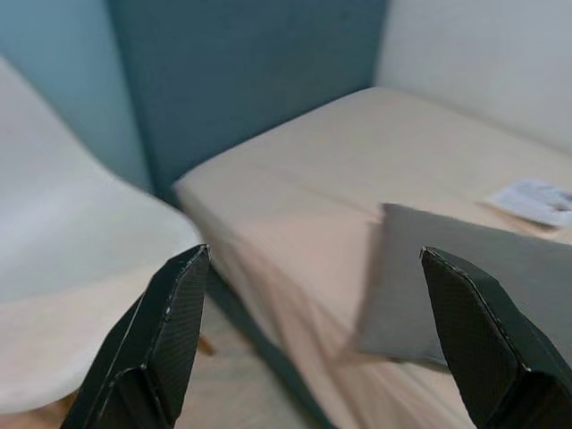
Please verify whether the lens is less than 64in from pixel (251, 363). Yep
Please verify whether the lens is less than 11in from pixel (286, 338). Nope
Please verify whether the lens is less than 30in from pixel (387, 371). Yep
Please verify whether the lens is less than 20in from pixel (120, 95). Nope
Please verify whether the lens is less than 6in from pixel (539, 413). Yep
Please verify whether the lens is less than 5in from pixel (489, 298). Yep
